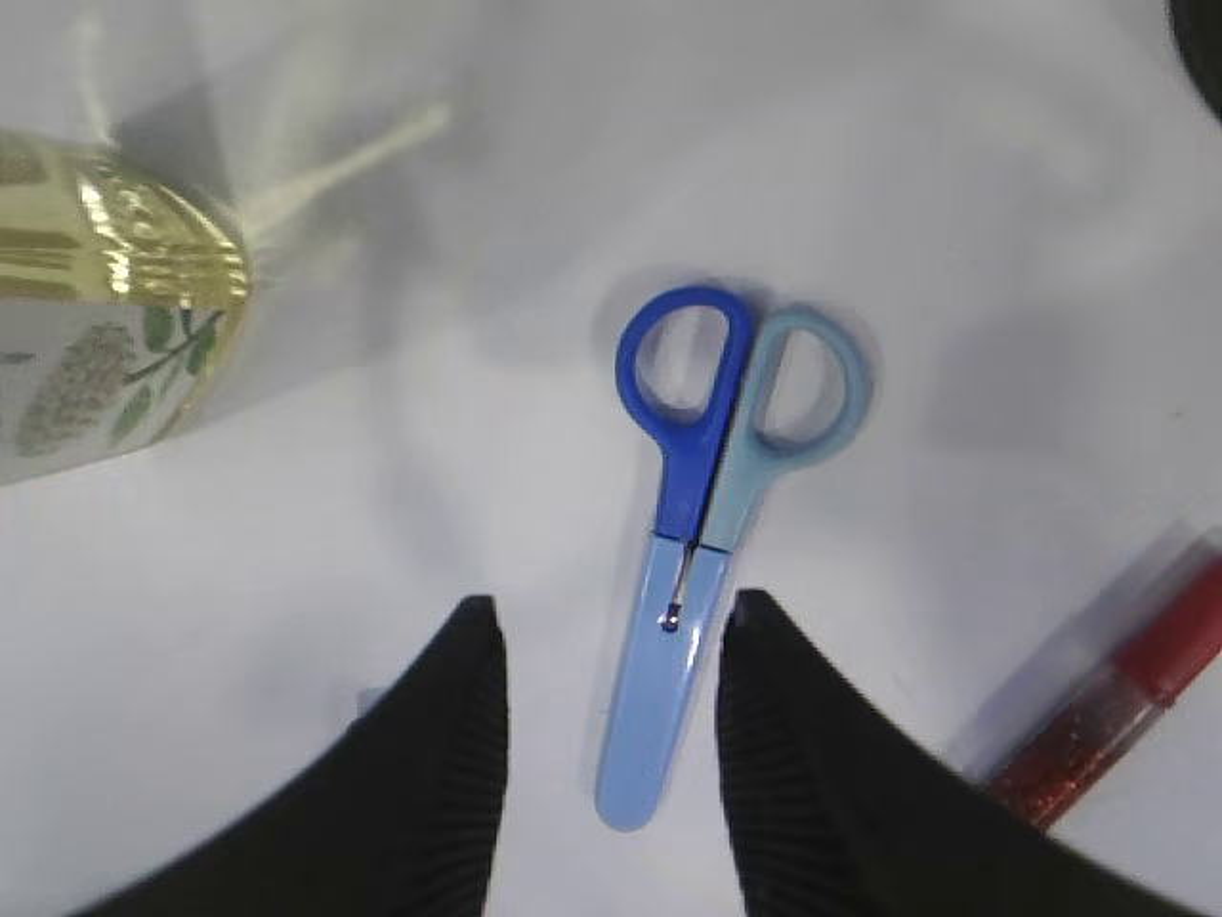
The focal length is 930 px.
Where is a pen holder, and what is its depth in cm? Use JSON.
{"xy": [125, 272], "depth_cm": 17.3}
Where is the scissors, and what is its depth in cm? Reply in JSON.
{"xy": [718, 463], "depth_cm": 20.7}
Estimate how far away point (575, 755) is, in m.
0.220
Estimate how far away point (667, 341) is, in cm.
20.8
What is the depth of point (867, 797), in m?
0.074
